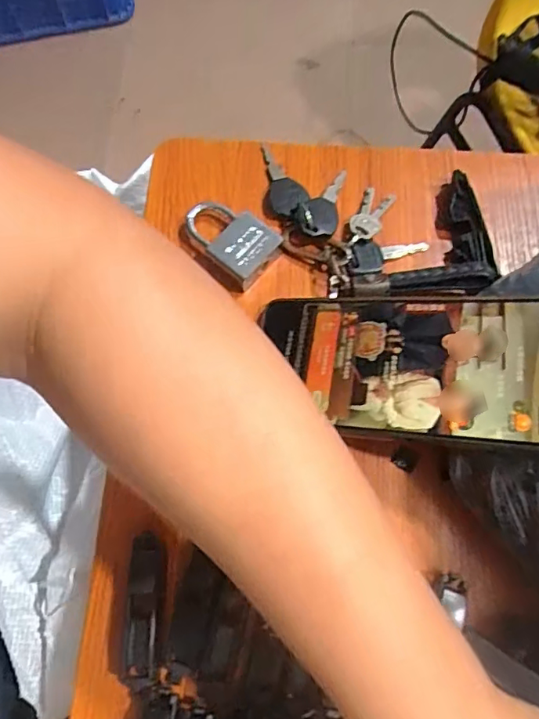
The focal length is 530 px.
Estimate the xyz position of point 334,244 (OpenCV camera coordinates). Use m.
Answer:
(0.041, -0.072, 0.334)

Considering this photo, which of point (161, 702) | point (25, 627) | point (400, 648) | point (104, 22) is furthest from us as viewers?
point (104, 22)

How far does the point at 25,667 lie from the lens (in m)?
0.31

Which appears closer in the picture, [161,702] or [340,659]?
[340,659]

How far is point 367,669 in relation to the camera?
0.16 m

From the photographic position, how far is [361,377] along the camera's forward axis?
286mm

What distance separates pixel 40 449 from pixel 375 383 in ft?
0.75

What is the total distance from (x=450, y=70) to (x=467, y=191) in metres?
1.05

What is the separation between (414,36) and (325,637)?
124.8cm

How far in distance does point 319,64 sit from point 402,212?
1102mm

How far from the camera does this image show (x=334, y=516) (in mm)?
162

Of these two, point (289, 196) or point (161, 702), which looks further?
point (289, 196)

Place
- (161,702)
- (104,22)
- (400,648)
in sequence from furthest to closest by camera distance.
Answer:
(104,22)
(161,702)
(400,648)

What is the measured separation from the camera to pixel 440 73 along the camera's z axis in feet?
3.95

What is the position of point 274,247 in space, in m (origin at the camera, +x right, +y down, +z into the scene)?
(0.003, -0.069, 0.326)

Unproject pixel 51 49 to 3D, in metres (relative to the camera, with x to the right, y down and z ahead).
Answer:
(-0.519, -0.737, 1.264)

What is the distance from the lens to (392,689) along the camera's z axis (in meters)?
0.16

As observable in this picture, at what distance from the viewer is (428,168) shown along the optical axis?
1.216 feet

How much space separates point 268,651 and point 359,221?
0.839 ft

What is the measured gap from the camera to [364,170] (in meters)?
0.37

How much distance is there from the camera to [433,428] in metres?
0.26

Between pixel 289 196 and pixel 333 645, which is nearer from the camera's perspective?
pixel 333 645

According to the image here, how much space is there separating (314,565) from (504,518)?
0.479ft
